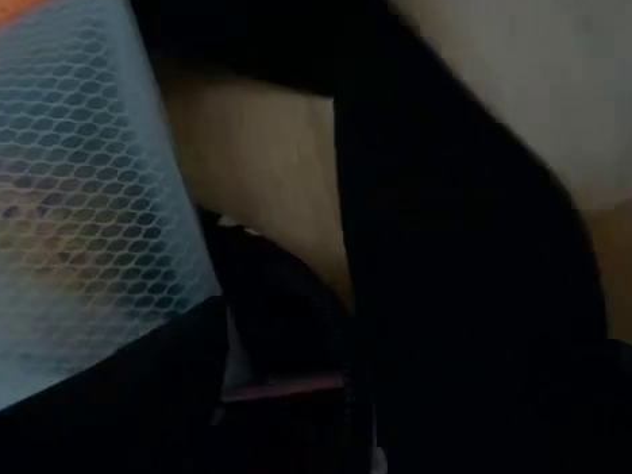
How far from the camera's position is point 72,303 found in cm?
11.5

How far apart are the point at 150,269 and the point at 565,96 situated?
113 mm

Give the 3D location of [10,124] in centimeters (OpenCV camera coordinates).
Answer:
(-8.0, -2.9, 11.3)

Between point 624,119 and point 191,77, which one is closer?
point 624,119

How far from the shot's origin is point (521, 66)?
10.8 centimetres

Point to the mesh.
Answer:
(29, 223)

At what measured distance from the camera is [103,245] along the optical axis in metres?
0.12

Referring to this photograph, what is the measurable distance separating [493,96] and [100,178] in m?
0.10

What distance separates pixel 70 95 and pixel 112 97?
0.01 m

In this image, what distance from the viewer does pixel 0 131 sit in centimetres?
11.3

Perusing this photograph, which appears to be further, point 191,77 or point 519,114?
point 191,77

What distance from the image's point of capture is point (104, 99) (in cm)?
11.4

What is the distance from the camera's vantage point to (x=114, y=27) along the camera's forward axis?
113mm

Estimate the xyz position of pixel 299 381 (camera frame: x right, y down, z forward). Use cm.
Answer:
(-0.5, 4.1, 12.3)

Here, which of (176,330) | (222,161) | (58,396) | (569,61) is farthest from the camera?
(222,161)

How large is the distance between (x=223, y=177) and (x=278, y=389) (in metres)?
0.07

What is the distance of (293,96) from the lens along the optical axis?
0.13 meters

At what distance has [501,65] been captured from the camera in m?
0.11
